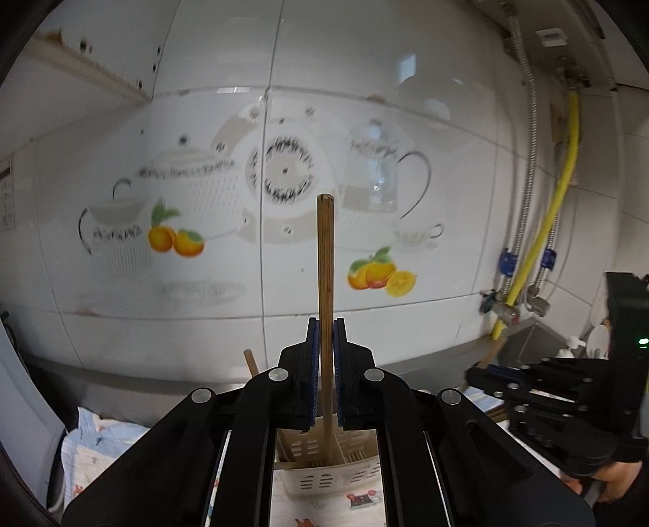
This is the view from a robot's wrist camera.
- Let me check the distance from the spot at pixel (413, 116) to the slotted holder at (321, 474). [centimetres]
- Around 41.0 cm.
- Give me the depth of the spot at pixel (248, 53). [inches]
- Its depth is about 7.0 in.
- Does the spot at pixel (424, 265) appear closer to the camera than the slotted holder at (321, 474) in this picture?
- no
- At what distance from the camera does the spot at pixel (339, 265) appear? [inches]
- Its depth is about 11.3 in.
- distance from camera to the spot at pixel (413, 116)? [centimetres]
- The depth is 24.5 cm.
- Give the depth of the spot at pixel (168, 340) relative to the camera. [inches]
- Maybe 10.2 in.
